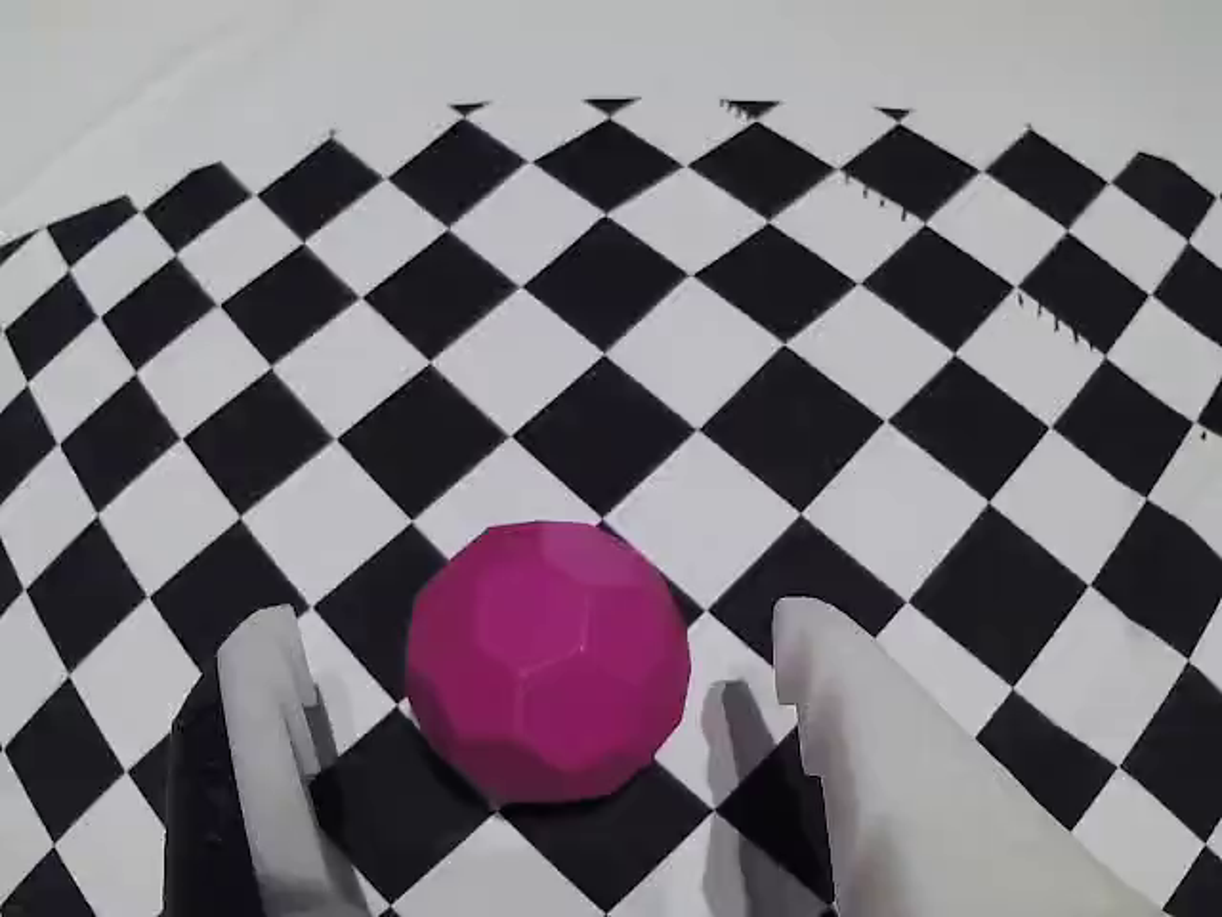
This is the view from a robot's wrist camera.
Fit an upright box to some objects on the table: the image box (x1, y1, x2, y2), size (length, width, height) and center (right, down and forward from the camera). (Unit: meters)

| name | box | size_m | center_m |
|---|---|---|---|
| magenta faceted ball | [407, 522, 689, 804] | [0.031, 0.029, 0.032] | [-0.007, 0.027, 0.123] |

